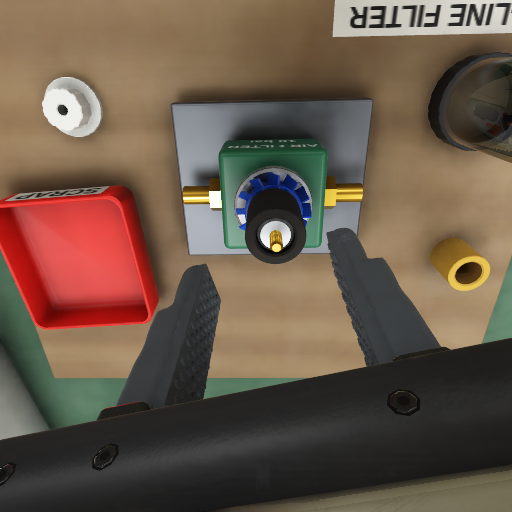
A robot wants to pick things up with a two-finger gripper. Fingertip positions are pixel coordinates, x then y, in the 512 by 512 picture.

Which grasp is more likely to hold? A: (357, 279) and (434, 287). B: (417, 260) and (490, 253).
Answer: B

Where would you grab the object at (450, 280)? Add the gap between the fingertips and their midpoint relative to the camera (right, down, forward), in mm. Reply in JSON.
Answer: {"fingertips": [[426, 279], [481, 235]], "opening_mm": 52, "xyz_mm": [158, 2, 288]}

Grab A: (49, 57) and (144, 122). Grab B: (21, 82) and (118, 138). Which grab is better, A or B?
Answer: B

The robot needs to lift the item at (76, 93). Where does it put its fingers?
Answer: [[37, 110], [107, 105]]

